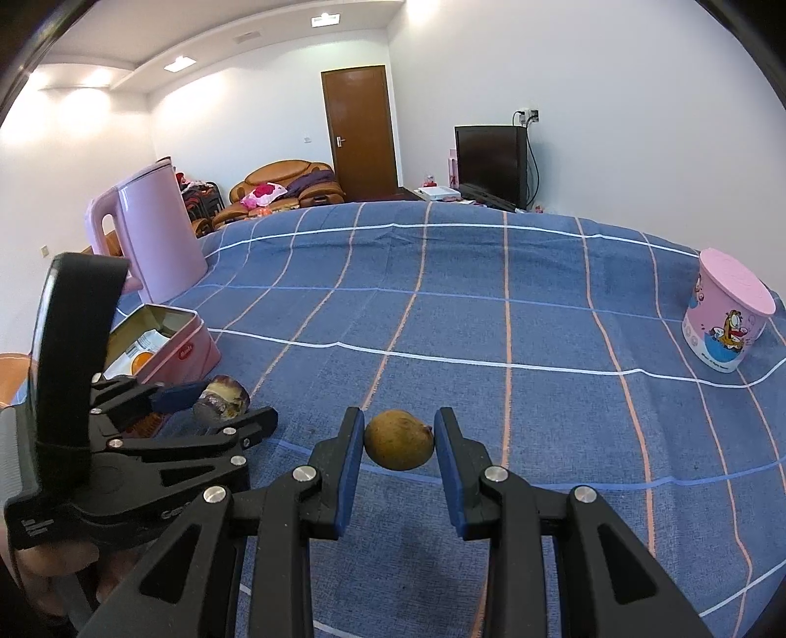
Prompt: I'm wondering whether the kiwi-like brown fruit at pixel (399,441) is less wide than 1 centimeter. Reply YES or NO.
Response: NO

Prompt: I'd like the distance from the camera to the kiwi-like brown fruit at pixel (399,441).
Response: 10.8 centimeters

